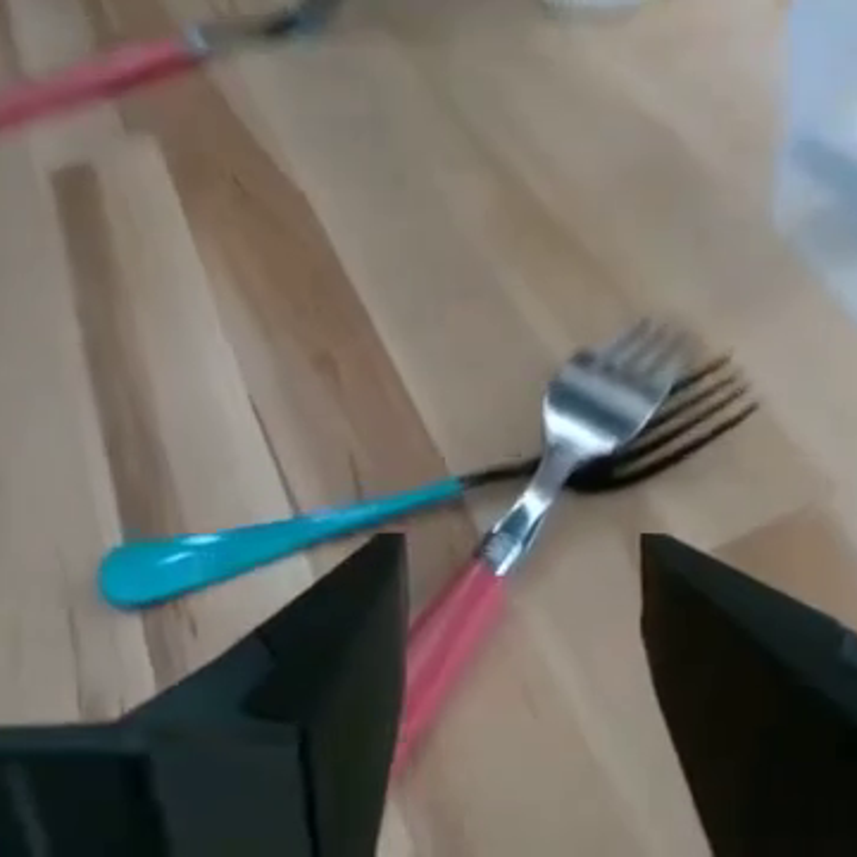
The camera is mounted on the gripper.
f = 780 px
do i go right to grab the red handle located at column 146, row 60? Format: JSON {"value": false}
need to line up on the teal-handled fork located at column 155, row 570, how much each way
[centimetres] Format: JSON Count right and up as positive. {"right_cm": -8.9, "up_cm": -4.9}
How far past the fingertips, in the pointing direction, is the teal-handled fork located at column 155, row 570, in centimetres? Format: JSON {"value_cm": 7.9}
